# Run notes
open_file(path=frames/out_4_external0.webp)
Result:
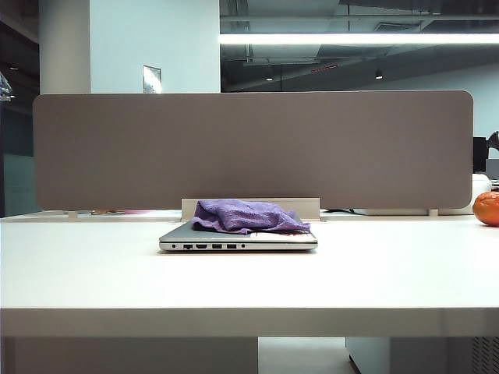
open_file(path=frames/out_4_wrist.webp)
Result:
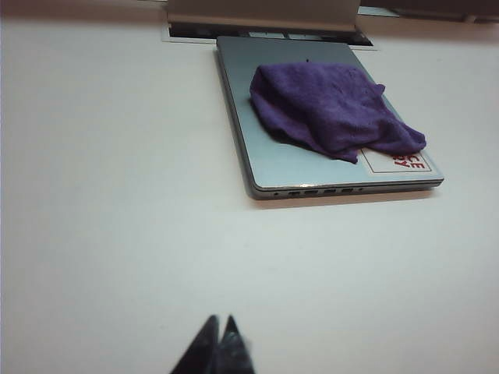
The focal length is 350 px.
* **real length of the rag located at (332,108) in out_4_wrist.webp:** 22cm
